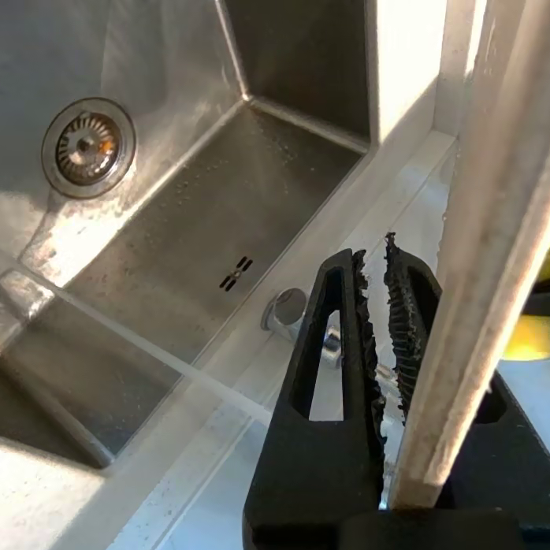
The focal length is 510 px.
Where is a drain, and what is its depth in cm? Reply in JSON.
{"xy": [87, 154], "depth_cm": 56.6}
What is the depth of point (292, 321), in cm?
57.9
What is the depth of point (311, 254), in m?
0.64
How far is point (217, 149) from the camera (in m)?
0.70
